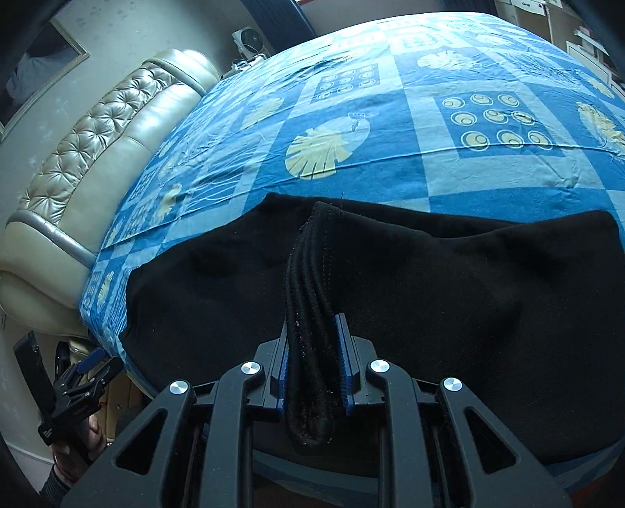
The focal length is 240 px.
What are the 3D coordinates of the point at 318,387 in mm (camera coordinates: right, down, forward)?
(1, 52, 90)

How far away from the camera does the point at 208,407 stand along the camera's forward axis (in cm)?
5.9

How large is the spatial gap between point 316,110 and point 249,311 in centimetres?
37.4

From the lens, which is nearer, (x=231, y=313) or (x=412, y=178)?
(x=231, y=313)

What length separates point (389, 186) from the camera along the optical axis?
218mm

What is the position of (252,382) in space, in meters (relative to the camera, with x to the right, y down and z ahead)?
(-0.021, 0.039, 0.068)

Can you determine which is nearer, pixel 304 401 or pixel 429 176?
pixel 304 401

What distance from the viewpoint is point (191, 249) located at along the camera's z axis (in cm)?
24.0

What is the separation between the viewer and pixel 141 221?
0.543 meters

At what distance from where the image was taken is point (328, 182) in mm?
258

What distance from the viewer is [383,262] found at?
0.133 meters

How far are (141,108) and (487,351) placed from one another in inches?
65.22

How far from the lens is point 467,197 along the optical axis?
17.5 centimetres

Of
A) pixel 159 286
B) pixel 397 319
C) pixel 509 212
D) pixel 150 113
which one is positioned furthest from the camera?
pixel 150 113

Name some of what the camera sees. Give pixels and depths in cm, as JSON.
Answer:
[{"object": "pants", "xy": [430, 297], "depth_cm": 11.3}]

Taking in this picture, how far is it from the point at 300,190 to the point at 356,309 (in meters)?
0.181

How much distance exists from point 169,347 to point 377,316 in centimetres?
19.0

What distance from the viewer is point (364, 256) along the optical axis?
0.450 ft
